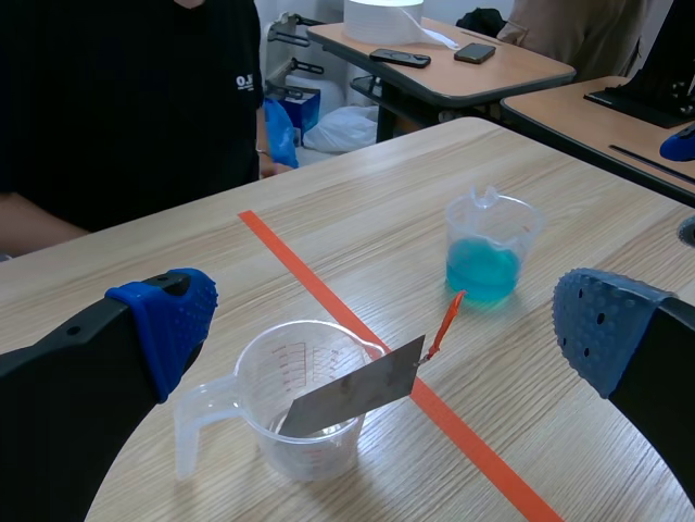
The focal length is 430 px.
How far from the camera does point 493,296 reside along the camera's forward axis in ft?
1.44

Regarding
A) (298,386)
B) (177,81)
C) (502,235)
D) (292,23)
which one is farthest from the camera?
(292,23)

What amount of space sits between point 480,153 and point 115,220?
59.1 cm

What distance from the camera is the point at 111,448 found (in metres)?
0.08

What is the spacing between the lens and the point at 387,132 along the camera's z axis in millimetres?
1711

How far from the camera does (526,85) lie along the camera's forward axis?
102.8 centimetres

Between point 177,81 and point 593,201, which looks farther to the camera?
point 593,201

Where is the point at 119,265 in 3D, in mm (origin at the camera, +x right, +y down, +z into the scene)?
(-264, -5, 483)

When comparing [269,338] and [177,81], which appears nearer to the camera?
[269,338]

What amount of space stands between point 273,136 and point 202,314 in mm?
2104

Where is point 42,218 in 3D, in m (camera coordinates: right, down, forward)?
(-0.412, -0.070, 0.563)

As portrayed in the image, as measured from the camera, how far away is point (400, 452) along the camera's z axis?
33.0cm

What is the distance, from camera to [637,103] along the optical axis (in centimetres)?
89.7

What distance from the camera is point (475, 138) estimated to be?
2.529ft

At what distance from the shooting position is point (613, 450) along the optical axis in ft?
1.10

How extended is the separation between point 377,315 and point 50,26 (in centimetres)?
47.1

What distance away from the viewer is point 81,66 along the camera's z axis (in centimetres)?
49.0

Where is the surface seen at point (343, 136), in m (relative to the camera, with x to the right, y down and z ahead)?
(-0.043, -0.728, 2.322)

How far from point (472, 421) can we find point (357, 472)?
4.15 inches

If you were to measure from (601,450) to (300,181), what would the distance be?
0.49 meters

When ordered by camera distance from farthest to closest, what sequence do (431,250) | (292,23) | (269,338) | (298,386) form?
(292,23)
(431,250)
(298,386)
(269,338)

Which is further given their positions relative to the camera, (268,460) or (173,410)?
(173,410)

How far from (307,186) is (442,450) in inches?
16.39
